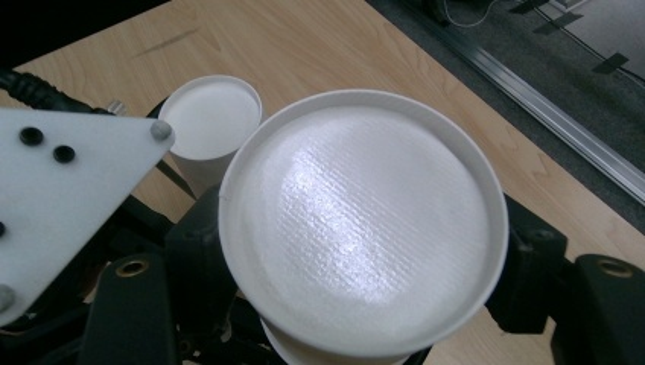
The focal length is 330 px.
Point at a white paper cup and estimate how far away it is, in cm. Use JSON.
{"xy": [212, 110], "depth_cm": 17.8}
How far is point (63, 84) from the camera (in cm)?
38.6
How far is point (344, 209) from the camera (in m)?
0.076
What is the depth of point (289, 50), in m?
0.396
